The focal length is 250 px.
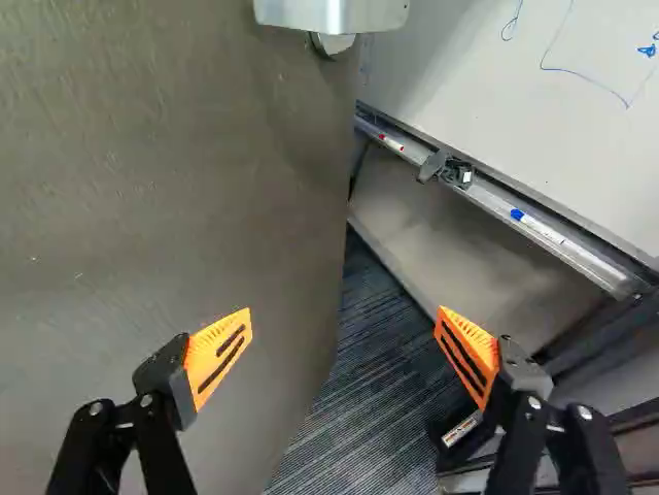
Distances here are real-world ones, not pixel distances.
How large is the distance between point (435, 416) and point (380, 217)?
3.032 feet

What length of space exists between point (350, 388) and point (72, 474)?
961 millimetres

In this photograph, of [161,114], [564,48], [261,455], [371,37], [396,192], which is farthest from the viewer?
[396,192]

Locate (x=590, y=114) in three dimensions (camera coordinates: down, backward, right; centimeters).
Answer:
(-26.1, -43.2, 46.4)

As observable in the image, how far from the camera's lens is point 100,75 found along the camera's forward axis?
0.335 ft

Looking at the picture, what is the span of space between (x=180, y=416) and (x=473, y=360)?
14.9 cm

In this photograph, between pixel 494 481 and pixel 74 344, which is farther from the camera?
pixel 74 344

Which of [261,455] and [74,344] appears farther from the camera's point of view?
[261,455]

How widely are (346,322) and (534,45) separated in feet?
3.358

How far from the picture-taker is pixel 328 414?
867mm

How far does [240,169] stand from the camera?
0.195 meters

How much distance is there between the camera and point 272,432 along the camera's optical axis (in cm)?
56.0

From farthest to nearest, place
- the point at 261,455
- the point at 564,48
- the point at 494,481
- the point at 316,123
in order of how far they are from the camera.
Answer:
the point at 261,455 > the point at 564,48 > the point at 316,123 > the point at 494,481

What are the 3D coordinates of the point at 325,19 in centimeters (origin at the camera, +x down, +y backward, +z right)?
(-15.2, -15.4, -0.7)

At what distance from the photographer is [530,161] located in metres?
0.544

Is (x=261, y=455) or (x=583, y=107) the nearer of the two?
(x=583, y=107)

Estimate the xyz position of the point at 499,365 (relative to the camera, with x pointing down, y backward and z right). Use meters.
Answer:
(0.052, -0.116, 0.078)

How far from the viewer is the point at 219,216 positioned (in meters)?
0.194

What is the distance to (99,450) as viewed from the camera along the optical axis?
0.284 ft

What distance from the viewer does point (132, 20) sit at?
0.342 feet

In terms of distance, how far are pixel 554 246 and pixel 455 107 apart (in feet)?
1.400

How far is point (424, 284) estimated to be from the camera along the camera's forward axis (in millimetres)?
1147

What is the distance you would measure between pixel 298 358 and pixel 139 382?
45.2cm
